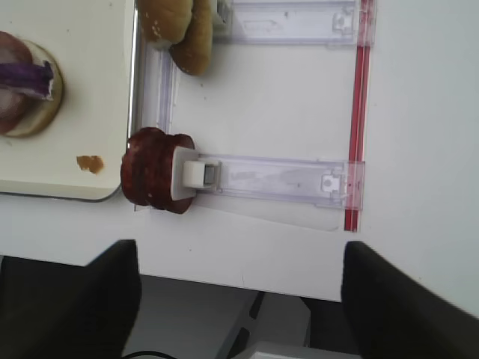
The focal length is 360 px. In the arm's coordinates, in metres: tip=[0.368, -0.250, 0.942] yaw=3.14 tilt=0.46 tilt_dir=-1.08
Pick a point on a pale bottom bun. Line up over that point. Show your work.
Pale bottom bun: pixel (40, 114)
Going straight down, the gripper lands at: (290, 212)
Offset right in the picture: about -0.218 m
Offset up in the picture: about 0.084 m
Picture right, in the arm's axes = (cos(yaw), sin(yaw)) = (cos(3.14), sin(3.14)) = (-1.000, 0.002)
Picture up, in the arm's axes = (-sin(yaw), cos(yaw)) = (-0.002, -1.000)
Move = offset right * picture right + offset up * picture up = -0.218 * (-1.000, 0.002) + 0.084 * (-0.002, -1.000) = (0.218, -0.084) m
Target = tip + move = (0.368, -0.250) + (0.218, -0.084) = (0.586, -0.334) m
Length of the move = sqrt(0.218^2 + (-0.084)^2) = 0.234 m
Already lined up (within 0.02 m)? 0.234 >= 0.02, so no
